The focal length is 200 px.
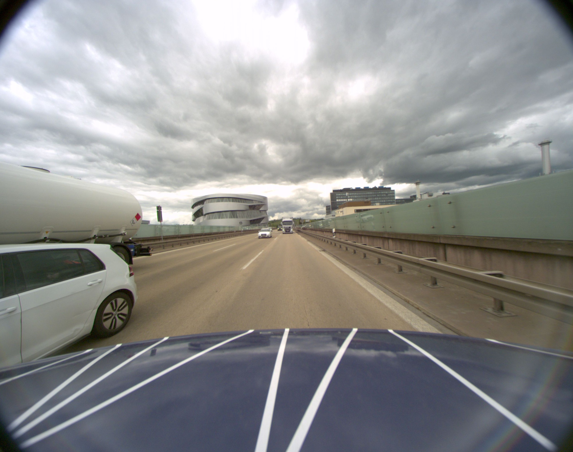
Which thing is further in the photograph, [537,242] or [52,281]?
[537,242]

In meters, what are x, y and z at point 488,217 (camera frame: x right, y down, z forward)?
(4.01, -0.20, 4.02)

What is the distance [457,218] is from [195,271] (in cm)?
867

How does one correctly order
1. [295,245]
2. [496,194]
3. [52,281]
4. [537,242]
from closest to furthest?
[52,281], [537,242], [496,194], [295,245]

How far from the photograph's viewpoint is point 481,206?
4.14 metres

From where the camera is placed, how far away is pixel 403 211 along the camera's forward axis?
7.02 meters

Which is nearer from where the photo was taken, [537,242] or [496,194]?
[537,242]

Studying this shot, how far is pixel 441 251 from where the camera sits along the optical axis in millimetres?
5357

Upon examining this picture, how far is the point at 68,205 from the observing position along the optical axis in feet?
18.5

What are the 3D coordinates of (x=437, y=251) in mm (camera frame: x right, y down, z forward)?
(4093, 630, 5487)

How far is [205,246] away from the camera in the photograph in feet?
62.9

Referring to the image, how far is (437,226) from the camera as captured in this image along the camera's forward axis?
18.1 feet

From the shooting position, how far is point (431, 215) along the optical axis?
18.3 ft

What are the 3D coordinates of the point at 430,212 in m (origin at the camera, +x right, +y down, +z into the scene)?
(3.96, -0.43, 5.59)

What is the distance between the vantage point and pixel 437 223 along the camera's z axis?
547cm

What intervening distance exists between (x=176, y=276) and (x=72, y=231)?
3.13 metres

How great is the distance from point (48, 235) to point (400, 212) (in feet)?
34.0

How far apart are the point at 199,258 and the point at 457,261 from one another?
11.2 metres

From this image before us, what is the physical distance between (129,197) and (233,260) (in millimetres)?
5217

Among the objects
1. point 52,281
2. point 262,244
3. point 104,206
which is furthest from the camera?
point 262,244

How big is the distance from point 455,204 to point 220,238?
1206 inches

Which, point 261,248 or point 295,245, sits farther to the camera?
point 295,245

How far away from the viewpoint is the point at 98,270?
2.99 m
